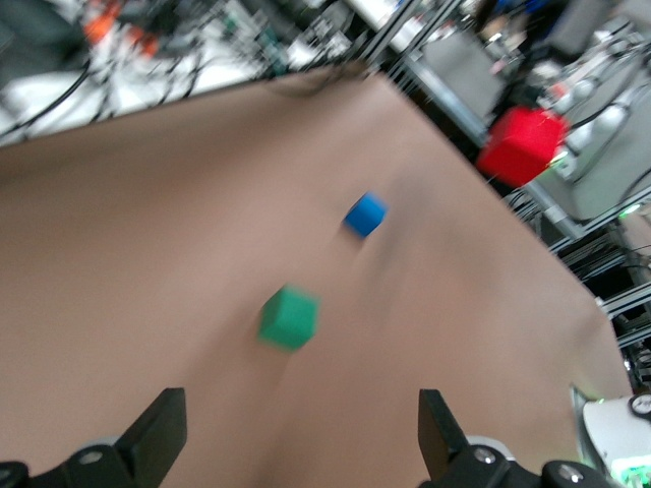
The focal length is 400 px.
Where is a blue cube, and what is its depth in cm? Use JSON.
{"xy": [364, 216], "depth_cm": 67.7}
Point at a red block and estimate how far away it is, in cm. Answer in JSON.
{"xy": [522, 145], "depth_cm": 31.0}
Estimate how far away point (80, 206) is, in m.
0.41
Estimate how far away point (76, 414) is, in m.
0.31
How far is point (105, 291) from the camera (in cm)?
37.9
